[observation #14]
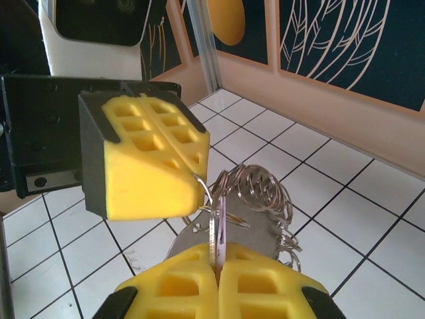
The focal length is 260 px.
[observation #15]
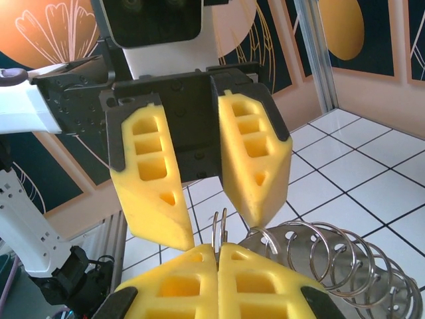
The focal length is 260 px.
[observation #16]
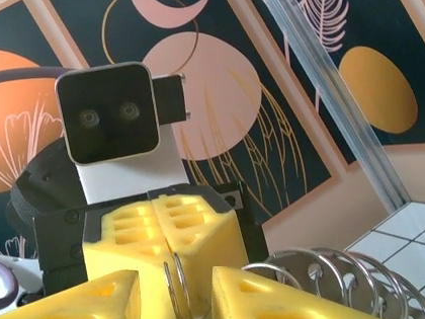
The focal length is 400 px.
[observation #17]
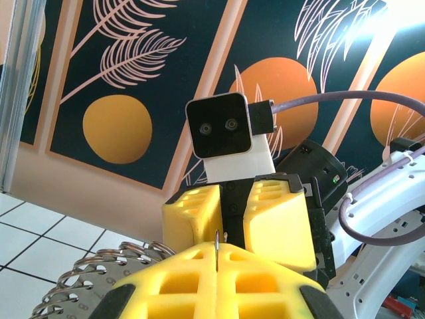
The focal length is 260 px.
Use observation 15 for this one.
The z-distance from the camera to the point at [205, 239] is 56.5 centimetres.
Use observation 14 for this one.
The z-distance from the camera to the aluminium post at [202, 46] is 79.7 centimetres.
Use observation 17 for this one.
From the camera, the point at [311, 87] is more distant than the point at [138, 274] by 57.3 centimetres.
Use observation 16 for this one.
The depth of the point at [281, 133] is 82.8 centimetres.
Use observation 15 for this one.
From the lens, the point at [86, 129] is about 23.3 centimetres away.
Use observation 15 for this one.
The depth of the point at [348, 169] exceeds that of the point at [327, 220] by 8.1 centimetres.
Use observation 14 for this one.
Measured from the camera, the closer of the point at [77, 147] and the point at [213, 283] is the point at [213, 283].
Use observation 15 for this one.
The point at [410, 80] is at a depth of 51.9 centimetres.
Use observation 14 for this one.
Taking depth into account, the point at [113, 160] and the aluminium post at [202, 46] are 78.3 centimetres apart.
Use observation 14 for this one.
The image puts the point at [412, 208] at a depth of 44.3 centimetres.
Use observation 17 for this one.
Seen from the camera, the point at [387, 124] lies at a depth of 66.9 centimetres.
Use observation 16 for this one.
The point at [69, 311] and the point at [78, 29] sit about 74.2 centimetres from each other.
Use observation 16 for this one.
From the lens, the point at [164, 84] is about 18.5 centimetres away.
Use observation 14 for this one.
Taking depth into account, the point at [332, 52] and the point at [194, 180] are 52.7 centimetres apart.
